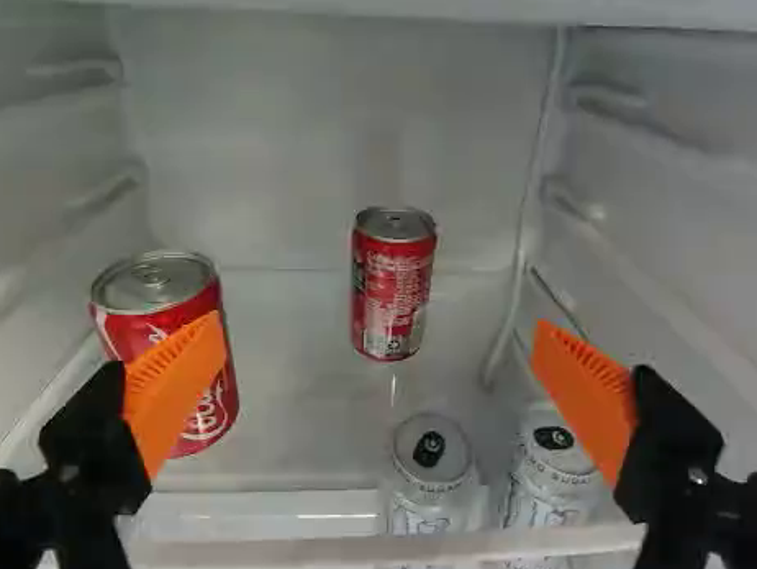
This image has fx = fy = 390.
Input: How long would the red can @ (394, 240) be if I held it up to a ruler? Answer in millimetres. Format: JSON
Output: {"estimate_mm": 109}
Input: Hey, how wide's the red can @ (394, 240)? Answer in millimetres. Format: JSON
Output: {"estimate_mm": 52}
Input: What's the as-the-crow-flies distance from the red can @ (394, 240) to the drink can @ (426, 500)? Answer in millimetres. Format: JSON
Output: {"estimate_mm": 154}
Input: What's the depth of the red can @ (394, 240) in this frame? Answer in millimetres. Format: JSON
Output: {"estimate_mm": 243}
